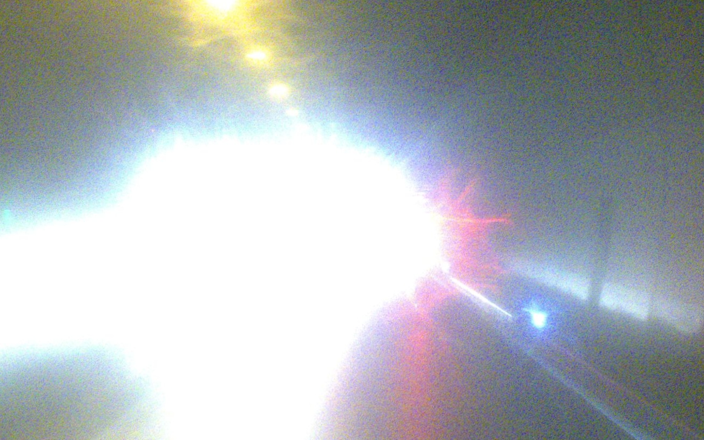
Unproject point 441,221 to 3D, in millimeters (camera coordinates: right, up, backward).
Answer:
(1342, -21, -27576)

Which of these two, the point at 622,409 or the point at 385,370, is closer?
the point at 622,409

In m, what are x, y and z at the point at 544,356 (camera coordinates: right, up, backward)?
(2.02, -1.42, -19.35)

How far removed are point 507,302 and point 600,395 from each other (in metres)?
11.9

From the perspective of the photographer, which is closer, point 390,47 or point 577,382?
point 577,382

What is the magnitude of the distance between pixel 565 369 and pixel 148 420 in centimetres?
571

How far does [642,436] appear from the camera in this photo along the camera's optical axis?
1271cm

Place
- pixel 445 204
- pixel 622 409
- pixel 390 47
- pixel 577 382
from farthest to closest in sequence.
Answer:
pixel 390 47 → pixel 445 204 → pixel 577 382 → pixel 622 409

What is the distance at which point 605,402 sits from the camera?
15058mm

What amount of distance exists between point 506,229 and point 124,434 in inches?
599

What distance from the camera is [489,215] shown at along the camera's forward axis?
27562 millimetres

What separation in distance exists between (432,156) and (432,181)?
0.37 metres

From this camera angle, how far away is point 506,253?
27423 mm

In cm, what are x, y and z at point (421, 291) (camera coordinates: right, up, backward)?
(104, -106, -2751)

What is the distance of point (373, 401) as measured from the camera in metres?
27.4

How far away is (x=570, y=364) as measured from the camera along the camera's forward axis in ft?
60.9

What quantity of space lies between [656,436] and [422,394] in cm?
1502

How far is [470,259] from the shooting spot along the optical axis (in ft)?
90.6

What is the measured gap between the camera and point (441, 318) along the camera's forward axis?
27485mm

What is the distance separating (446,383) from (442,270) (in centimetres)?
167

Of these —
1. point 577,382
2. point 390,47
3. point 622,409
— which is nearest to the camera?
point 622,409

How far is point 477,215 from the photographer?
1086 inches
